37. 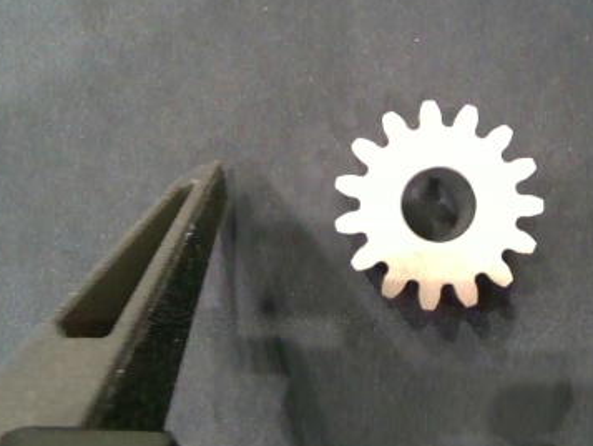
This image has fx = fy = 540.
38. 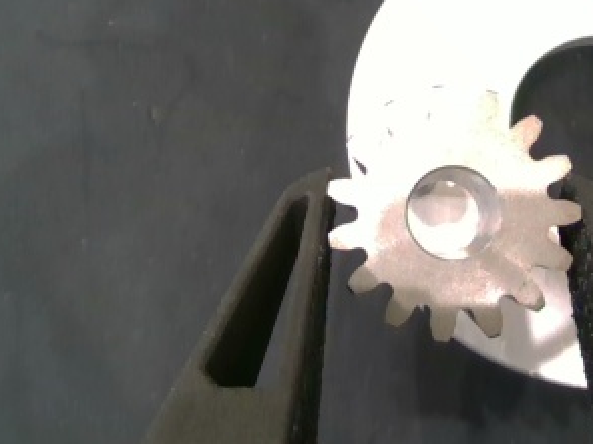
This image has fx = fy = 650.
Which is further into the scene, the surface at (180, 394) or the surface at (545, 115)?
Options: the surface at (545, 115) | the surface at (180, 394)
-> the surface at (545, 115)
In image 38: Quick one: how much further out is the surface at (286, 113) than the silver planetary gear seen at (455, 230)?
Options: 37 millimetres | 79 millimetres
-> 79 millimetres
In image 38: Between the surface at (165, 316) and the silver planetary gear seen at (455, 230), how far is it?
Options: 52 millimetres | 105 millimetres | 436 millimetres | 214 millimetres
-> 105 millimetres
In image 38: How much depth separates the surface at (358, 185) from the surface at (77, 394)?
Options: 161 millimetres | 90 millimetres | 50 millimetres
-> 90 millimetres
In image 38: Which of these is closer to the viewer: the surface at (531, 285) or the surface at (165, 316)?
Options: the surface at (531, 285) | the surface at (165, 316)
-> the surface at (531, 285)
